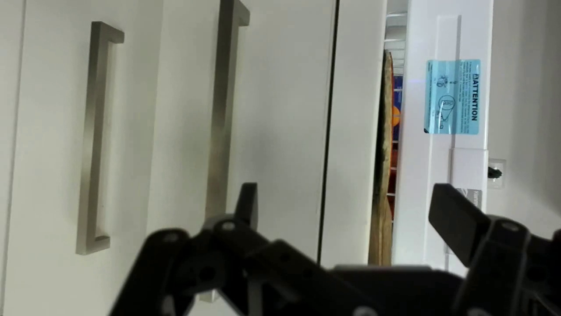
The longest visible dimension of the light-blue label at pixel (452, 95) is 9.4 cm.
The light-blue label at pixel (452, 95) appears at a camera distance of 40.7 cm.
